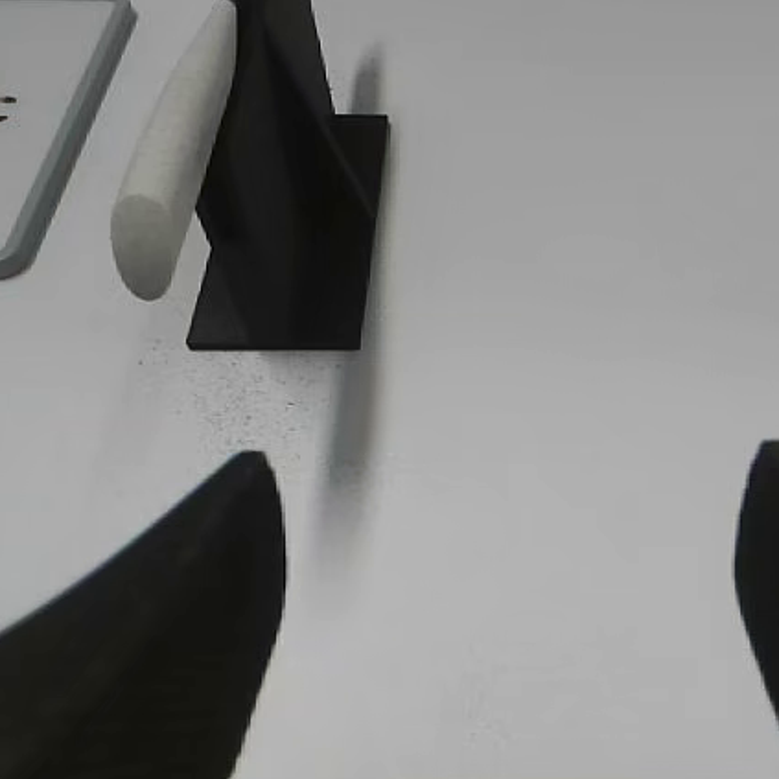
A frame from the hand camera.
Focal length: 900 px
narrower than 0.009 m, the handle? no
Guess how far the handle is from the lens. Depth: 0.279 m.
